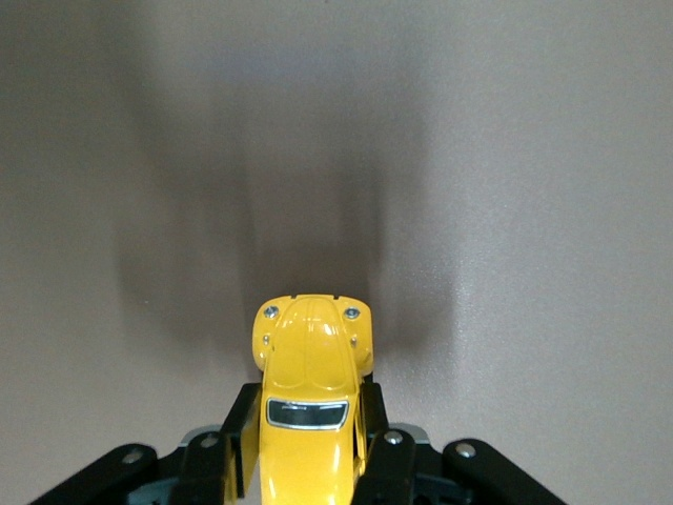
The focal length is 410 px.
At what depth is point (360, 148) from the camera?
16.0 cm

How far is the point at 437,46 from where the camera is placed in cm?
15.3

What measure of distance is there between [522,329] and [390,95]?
0.352 feet

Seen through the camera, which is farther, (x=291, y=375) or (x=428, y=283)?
(x=428, y=283)

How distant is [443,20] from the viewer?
151 millimetres

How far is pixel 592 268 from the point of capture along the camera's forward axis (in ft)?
0.523

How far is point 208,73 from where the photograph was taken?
0.159m

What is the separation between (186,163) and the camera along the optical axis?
16.5cm

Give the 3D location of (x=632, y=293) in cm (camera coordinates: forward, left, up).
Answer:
(16.0, -11.6, -1.5)

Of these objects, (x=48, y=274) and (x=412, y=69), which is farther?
(x=48, y=274)

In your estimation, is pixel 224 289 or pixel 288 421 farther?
pixel 224 289

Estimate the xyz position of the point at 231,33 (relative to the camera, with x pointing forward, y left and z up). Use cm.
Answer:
(15.7, 4.2, 8.6)

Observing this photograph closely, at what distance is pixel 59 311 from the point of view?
0.178m

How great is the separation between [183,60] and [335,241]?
0.094m

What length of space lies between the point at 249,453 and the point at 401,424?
0.177 ft

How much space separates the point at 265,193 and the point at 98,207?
7.2 cm

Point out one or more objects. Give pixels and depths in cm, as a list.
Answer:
- car (309, 405): 13.7 cm

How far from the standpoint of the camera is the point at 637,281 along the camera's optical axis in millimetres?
159
